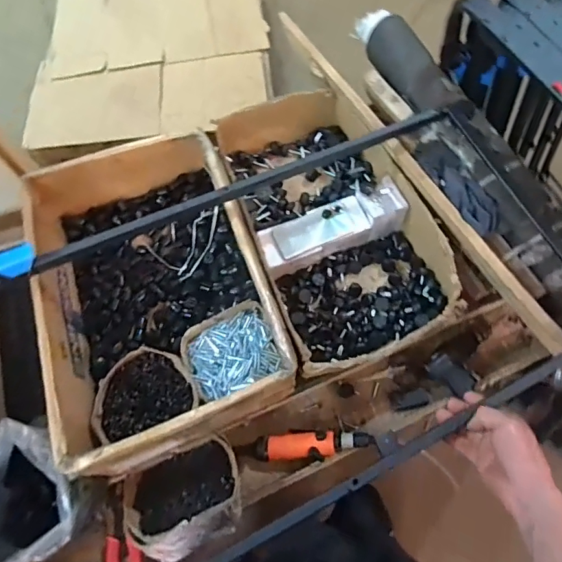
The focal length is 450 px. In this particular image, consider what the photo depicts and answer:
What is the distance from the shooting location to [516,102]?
3.836 ft

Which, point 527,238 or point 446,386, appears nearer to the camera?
point 527,238

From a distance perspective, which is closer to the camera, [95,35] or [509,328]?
[509,328]

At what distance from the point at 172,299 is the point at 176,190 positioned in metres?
0.240

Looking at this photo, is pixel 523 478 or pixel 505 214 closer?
pixel 523 478

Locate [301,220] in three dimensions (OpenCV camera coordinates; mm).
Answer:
(44, -128, 913)

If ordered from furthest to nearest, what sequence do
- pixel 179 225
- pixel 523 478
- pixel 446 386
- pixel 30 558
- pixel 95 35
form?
pixel 95 35
pixel 179 225
pixel 446 386
pixel 30 558
pixel 523 478

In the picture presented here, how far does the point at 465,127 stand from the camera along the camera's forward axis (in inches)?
32.25

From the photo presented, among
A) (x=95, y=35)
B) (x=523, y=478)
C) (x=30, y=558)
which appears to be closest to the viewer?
(x=523, y=478)

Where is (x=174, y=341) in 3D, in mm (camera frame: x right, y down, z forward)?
(-184, 98, 853)

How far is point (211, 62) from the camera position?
6.260 ft

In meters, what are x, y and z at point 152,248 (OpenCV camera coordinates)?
(-0.260, -0.075, 0.956)

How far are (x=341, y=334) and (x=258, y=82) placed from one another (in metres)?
1.433

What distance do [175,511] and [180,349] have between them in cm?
24.4

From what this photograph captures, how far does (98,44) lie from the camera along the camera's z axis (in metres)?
1.944

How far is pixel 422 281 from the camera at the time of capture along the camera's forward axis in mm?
881

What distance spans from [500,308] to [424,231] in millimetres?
228

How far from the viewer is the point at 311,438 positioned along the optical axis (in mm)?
835

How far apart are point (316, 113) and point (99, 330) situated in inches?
25.55

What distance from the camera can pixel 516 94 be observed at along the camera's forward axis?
1.142 metres

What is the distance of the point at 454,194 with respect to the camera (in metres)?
0.795

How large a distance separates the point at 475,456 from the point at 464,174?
495 mm

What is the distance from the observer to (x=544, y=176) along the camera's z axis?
170.0cm
